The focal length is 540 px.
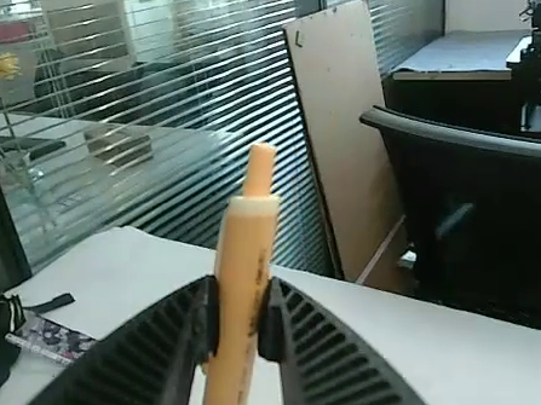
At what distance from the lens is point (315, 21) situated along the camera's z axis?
1151 mm

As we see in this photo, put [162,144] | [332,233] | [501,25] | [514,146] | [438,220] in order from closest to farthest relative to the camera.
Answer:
[514,146], [438,220], [162,144], [332,233], [501,25]

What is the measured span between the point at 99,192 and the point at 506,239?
2.026ft

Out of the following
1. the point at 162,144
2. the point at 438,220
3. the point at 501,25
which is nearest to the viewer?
the point at 438,220

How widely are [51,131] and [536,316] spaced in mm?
725

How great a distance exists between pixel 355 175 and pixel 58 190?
72.4 centimetres

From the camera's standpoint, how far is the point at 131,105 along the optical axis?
3.037ft

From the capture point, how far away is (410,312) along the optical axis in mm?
609

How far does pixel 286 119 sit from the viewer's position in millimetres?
1281

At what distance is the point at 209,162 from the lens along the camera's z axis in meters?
1.100

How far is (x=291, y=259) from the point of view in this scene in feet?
4.524

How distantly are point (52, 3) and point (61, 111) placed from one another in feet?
0.509

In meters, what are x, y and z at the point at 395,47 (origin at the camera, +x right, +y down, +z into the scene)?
(0.347, -0.432, 1.532)

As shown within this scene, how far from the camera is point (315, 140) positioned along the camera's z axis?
1.173 metres

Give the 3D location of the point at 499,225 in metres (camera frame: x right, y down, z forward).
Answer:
(0.273, 0.028, 0.660)

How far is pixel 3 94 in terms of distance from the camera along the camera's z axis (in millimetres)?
747

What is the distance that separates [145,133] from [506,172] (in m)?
0.608

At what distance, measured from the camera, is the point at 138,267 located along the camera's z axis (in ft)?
2.536

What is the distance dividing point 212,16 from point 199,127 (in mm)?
212

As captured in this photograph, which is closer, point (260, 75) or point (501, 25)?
point (260, 75)

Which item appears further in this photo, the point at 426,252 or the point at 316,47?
the point at 316,47

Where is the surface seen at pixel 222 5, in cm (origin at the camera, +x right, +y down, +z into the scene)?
(-9.4, -38.2, 105.8)

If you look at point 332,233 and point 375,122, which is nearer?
point 375,122
